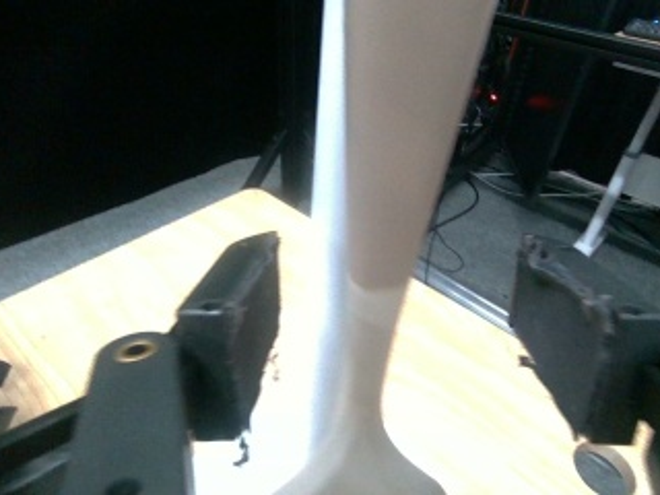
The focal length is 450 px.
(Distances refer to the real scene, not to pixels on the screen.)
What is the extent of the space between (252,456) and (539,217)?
1.654 m

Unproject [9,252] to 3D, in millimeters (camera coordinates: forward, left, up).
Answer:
(1389, 964, -15)

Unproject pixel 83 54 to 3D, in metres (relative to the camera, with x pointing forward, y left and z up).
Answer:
(1.133, 0.609, 0.478)

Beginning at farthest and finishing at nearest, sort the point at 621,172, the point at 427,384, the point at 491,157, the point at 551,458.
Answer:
the point at 491,157
the point at 621,172
the point at 427,384
the point at 551,458

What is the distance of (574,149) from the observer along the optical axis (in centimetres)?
187.8

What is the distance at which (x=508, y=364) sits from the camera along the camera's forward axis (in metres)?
0.448

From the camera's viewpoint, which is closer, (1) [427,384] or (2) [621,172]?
(1) [427,384]

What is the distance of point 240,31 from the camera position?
1.414 meters

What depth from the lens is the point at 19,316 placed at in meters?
0.474

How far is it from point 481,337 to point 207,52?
124.4 centimetres

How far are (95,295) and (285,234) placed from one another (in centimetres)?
23.3

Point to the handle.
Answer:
(401,155)

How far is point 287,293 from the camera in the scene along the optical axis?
0.516 meters

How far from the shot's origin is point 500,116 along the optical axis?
6.446 ft

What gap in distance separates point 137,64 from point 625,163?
146.8cm

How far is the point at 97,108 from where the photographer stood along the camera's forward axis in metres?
1.220

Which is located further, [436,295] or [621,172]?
[621,172]

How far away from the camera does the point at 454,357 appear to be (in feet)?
1.483
